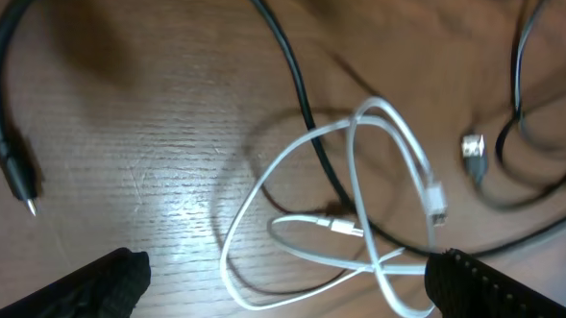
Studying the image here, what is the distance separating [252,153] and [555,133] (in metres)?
0.256

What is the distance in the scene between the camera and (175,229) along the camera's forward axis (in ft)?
0.559

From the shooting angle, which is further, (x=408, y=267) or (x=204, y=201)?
(x=408, y=267)

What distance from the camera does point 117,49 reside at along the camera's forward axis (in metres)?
0.129

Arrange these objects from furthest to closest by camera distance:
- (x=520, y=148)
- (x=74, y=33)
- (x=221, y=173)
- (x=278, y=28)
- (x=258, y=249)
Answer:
1. (x=520, y=148)
2. (x=258, y=249)
3. (x=221, y=173)
4. (x=278, y=28)
5. (x=74, y=33)

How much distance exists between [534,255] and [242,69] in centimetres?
36.5

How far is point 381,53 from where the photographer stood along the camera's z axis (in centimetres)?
16.9

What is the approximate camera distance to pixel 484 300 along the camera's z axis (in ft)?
0.248

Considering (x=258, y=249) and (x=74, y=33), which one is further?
(x=258, y=249)

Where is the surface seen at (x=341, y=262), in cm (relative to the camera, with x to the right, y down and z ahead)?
(4.2, 7.4, 22.3)

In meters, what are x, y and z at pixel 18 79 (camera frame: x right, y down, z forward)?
(-0.103, -0.031, 0.122)

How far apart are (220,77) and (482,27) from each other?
16.0cm

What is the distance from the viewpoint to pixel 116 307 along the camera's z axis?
0.089 m

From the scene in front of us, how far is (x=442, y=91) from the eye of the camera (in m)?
0.193

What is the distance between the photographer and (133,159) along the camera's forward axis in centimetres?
14.8

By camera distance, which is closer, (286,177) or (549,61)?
(286,177)

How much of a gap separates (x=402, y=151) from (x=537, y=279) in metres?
0.294

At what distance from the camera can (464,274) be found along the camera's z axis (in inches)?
3.28

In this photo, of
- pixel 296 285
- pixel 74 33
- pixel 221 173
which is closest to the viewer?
pixel 74 33

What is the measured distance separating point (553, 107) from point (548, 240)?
0.543 feet

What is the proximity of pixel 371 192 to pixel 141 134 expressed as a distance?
14.3cm

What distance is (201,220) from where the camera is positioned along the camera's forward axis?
0.174 m

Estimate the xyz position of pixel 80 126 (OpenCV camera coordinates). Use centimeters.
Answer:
(-8.8, -1.4, 13.6)
